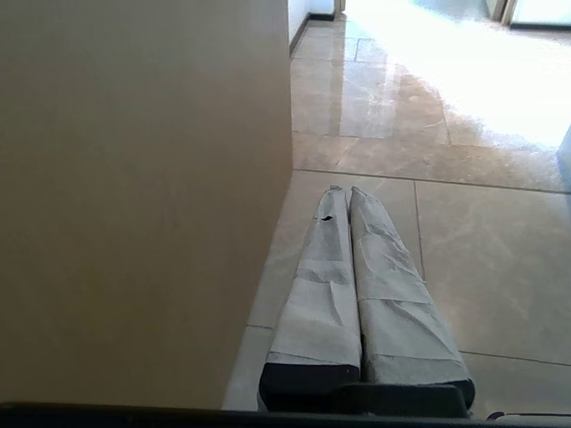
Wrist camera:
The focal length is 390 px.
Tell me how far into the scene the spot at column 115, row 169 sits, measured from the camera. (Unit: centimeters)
Close to 35 centimeters.
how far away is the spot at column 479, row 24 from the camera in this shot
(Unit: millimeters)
It's about 2601 millimeters away.
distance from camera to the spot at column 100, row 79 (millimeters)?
322 millimeters.
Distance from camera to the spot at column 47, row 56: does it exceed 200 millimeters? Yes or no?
Yes
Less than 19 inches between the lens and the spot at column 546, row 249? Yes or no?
No
